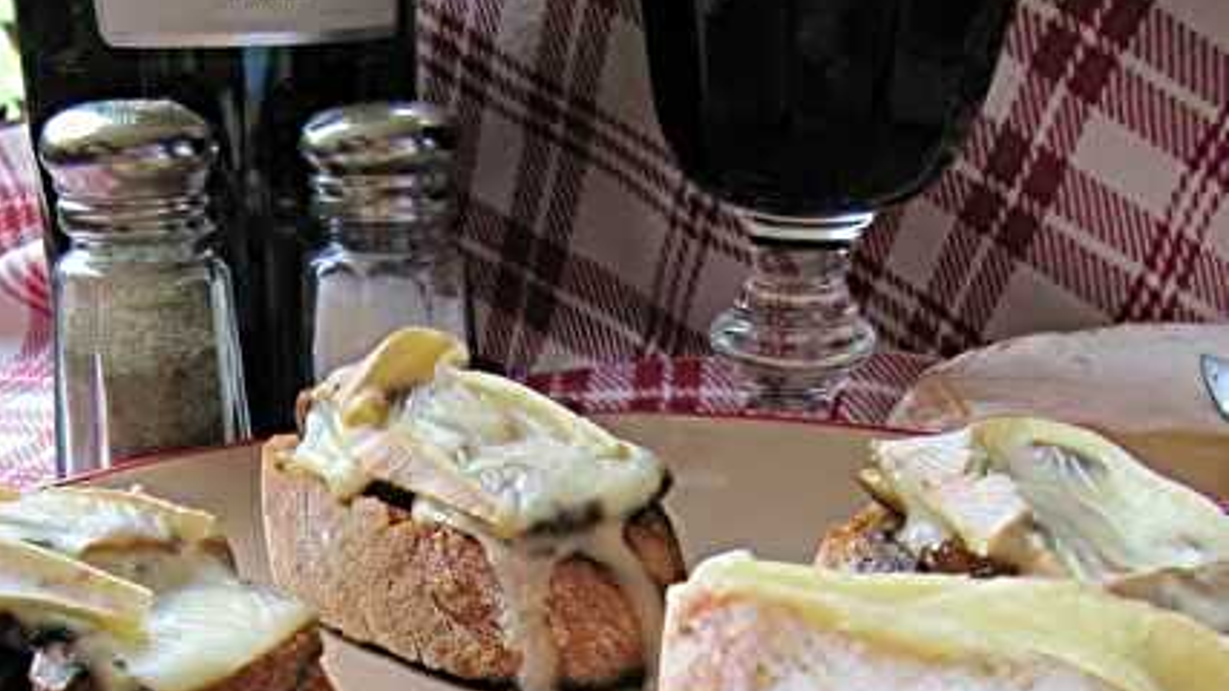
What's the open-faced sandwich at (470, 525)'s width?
About 5.9 centimetres across.
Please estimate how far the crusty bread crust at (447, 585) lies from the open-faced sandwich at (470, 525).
Around 1.4 centimetres, point to point.
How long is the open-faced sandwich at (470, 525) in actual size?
I'd put the open-faced sandwich at (470, 525) at 8.3 centimetres.
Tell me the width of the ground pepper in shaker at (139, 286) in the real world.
I'd say 4.0 centimetres.
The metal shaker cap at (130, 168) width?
I'd estimate 3.8 centimetres.
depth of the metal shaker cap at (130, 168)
The metal shaker cap at (130, 168) sits about 65.2 centimetres away.
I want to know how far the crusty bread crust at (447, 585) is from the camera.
About 58.1 centimetres from the camera.
